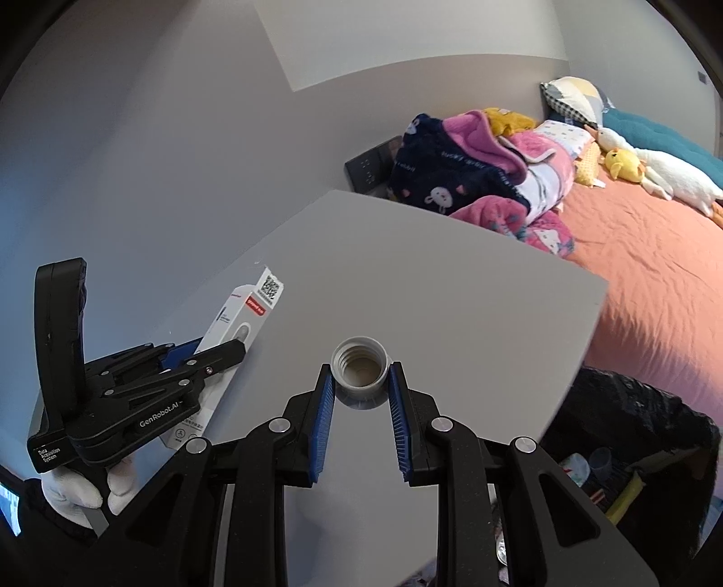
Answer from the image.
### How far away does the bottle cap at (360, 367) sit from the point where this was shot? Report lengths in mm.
122 mm

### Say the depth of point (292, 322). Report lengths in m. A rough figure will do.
0.31 m

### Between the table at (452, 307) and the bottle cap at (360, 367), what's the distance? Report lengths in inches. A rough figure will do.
6 in

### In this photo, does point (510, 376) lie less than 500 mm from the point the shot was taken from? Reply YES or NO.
YES

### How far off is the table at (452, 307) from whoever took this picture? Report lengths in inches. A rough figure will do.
10 in

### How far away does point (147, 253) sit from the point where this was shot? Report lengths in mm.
346 mm

